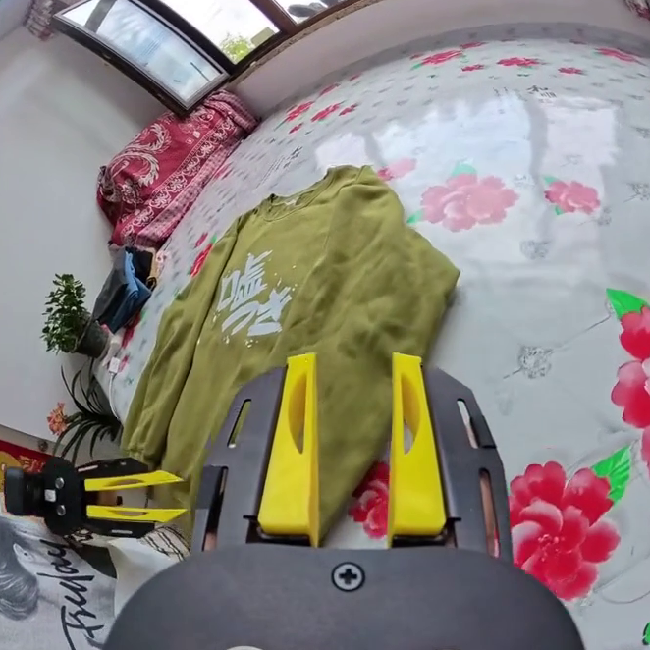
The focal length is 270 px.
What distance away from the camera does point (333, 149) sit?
633 mm

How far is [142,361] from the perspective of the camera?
26.86 inches

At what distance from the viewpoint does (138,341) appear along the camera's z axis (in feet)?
2.577

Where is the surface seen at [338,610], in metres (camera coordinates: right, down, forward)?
(0.002, 0.050, 0.031)

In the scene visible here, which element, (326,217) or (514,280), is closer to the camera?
(514,280)

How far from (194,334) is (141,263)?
663mm

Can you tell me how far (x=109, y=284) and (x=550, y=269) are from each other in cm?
121.0

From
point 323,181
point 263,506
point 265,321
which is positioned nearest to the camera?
point 263,506

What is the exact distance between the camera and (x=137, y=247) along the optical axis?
1.181m

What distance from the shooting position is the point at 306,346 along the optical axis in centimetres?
32.3

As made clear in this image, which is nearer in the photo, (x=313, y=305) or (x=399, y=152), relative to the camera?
(x=313, y=305)

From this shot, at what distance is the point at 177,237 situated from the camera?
3.646 ft

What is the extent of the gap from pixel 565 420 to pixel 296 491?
22.4 centimetres

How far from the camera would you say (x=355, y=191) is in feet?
1.294

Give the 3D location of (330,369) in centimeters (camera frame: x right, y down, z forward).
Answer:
(0.5, 4.6, 28.2)

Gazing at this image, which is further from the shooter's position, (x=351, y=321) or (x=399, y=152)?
(x=399, y=152)

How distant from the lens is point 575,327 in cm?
18.3

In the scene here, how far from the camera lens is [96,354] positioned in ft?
3.372

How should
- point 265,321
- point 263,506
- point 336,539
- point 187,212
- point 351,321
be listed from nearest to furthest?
1. point 263,506
2. point 336,539
3. point 351,321
4. point 265,321
5. point 187,212

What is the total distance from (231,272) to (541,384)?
1.808 feet

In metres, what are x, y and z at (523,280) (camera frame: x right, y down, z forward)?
(0.198, -0.051, 0.232)

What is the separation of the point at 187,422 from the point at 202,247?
1.943ft

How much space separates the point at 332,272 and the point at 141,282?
2.907 feet
